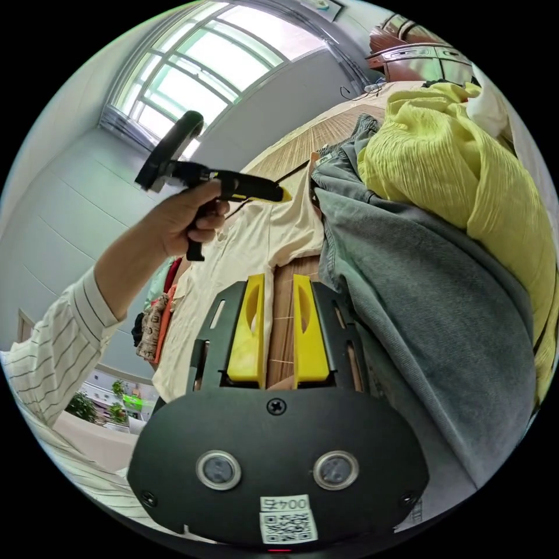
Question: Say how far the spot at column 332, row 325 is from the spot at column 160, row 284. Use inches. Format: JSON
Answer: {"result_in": 47.1}

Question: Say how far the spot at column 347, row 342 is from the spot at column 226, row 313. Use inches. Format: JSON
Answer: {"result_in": 2.6}

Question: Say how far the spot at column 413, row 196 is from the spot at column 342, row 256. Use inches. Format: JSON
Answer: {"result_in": 4.0}

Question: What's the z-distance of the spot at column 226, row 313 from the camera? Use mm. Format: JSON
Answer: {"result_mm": 86}

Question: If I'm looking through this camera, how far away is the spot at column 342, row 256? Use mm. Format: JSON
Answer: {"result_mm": 172}

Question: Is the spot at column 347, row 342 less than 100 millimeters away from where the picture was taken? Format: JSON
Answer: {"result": true}

